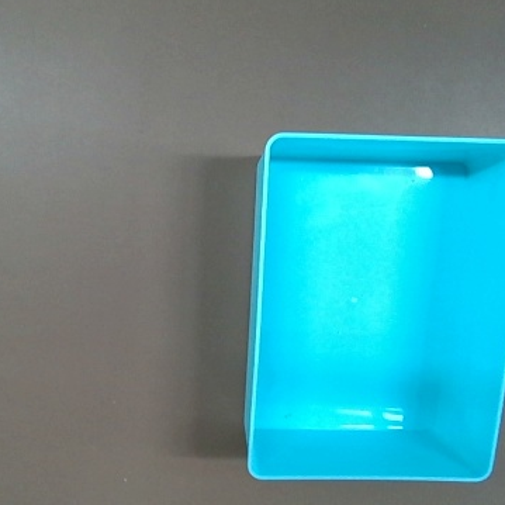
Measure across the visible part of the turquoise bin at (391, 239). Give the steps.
True size ≈ 32.2 cm
Edges: (383, 479), (401, 136)
Size in pixels = √((401 - 383)² + (479 - 136)²) = 343 px
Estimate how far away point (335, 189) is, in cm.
56.9
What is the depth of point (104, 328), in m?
0.600
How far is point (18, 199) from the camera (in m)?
0.570
